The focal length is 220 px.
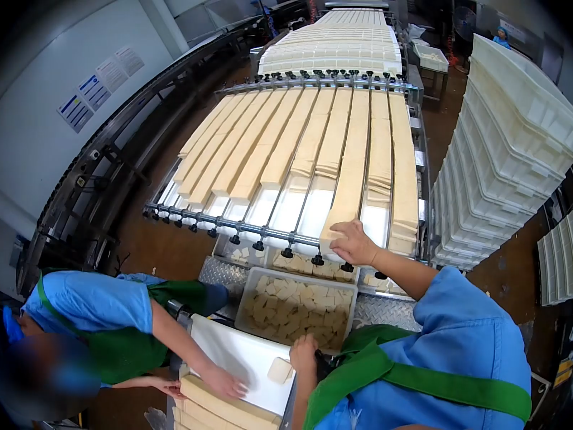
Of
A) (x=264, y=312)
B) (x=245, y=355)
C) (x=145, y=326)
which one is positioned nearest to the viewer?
(x=145, y=326)

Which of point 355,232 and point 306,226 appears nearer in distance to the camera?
point 355,232

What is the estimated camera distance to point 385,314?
4.134 feet

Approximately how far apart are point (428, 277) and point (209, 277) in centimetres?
162.5

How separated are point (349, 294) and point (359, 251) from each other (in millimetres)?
810

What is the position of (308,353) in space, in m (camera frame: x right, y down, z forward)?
(0.057, 0.361, 0.489)

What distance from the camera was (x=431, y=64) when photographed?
6.055 ft

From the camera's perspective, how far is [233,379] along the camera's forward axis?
474 millimetres

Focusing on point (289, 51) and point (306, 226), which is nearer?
point (306, 226)

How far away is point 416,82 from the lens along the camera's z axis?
1.130 meters

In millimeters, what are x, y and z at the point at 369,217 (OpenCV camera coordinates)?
(251, 6, 637)

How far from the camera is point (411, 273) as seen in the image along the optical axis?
17.30 inches

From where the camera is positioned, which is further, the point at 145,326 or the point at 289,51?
the point at 289,51

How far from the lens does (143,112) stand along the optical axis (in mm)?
3189

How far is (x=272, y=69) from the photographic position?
1.499 meters

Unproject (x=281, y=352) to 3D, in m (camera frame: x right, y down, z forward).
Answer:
(-0.015, 0.407, 0.561)

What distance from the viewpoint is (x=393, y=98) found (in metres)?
0.847

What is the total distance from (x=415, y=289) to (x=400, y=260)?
0.268ft

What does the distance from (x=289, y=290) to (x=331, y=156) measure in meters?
0.839

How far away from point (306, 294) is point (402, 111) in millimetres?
1083

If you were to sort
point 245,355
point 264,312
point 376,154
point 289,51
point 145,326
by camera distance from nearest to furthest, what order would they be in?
point 145,326 < point 245,355 < point 376,154 < point 264,312 < point 289,51

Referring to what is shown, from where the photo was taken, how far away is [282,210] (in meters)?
0.749

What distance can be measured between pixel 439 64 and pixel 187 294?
3.404 meters
